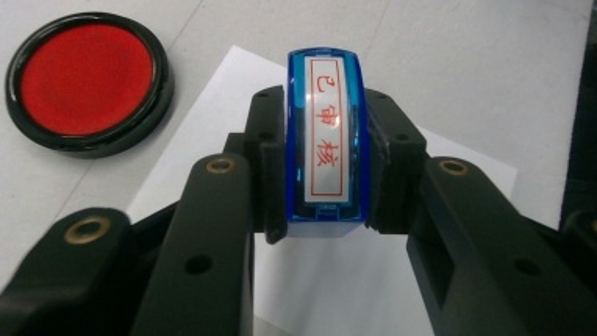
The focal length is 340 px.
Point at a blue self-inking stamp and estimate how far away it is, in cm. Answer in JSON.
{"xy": [325, 110], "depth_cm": 7.9}
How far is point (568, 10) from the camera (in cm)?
19.0
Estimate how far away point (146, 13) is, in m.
0.175
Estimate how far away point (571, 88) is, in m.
0.173
